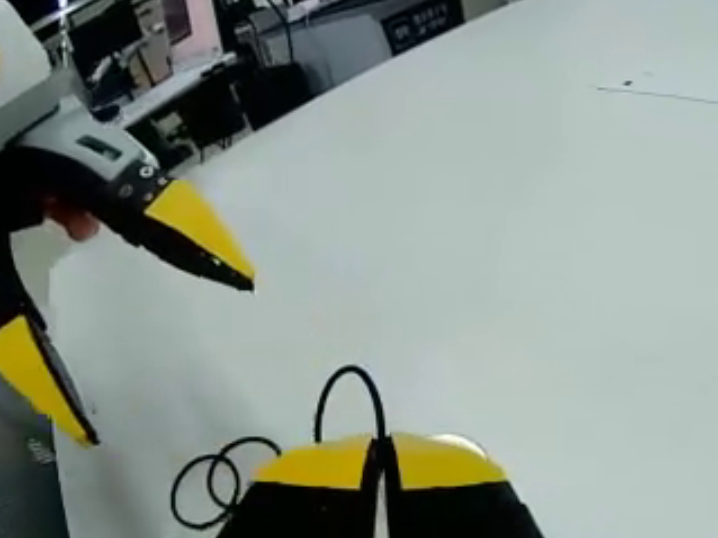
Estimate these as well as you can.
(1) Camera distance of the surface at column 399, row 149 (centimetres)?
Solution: 46.3 cm.
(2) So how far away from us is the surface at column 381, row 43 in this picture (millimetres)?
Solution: 2059 mm.
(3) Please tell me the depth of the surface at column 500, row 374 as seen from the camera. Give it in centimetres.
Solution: 21.5 cm.
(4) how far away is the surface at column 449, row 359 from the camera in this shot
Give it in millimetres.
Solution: 234 mm.
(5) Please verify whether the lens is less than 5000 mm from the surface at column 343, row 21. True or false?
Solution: True.
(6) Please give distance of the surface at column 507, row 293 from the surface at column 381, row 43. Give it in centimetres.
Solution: 209.6 cm.
